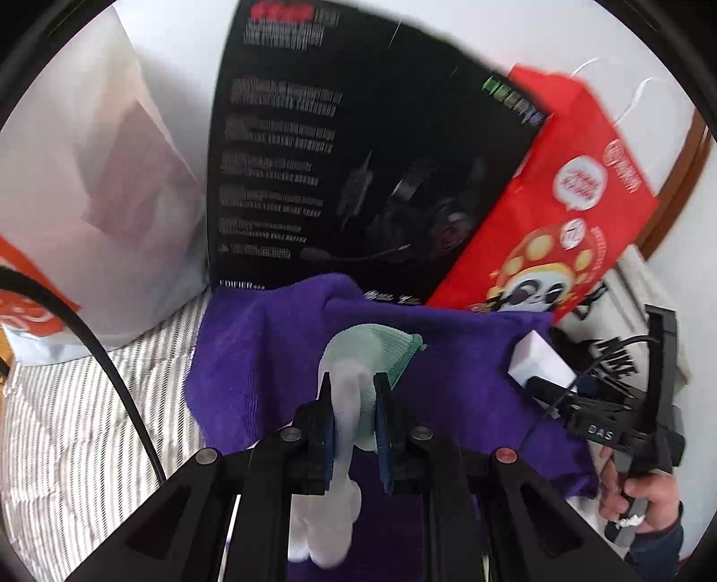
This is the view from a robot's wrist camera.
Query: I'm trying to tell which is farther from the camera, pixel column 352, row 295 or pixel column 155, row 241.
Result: pixel column 352, row 295
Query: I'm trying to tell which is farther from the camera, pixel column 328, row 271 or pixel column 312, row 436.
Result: pixel column 328, row 271
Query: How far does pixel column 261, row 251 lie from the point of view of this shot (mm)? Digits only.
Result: 193
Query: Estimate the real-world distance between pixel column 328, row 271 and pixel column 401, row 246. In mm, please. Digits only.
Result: 62
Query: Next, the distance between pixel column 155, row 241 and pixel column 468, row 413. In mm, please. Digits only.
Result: 278
